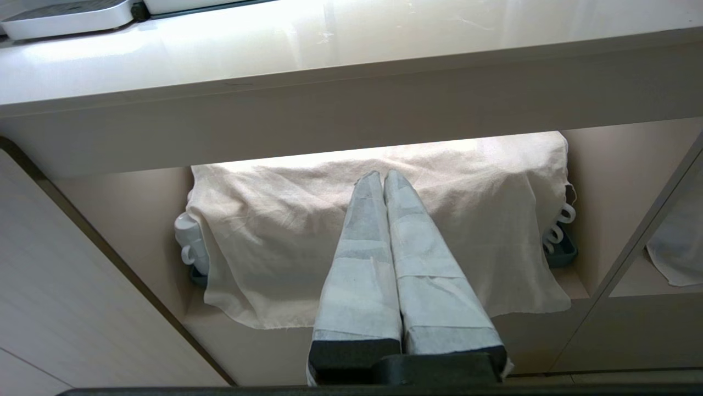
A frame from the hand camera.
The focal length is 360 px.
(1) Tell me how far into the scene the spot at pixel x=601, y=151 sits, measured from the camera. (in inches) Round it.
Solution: 23
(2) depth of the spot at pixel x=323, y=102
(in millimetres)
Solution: 374
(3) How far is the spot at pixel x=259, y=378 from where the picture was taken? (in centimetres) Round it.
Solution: 92
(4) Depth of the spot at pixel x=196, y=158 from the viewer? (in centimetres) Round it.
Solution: 43
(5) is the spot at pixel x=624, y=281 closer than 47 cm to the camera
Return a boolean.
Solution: False
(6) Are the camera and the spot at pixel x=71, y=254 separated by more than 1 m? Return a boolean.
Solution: False
